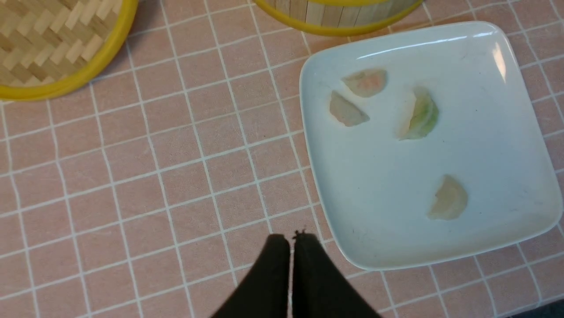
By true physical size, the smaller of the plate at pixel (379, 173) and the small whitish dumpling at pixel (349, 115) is the small whitish dumpling.
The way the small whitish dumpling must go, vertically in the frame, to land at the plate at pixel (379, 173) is down.
